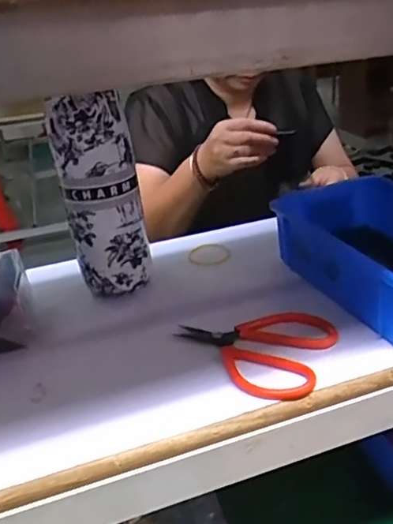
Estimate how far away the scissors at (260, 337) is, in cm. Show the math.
Edge pixels: (176, 337), (322, 318)
Real size across the line of sight ≈ 11.4 cm
Size in pixels = √((322 - 176)² + (337 - 318)²) = 147 px
Focal length ≈ 550 px
Depth = focal length × real size / size in pixels = 550 × 11.4 / 147 = 42.7 cm
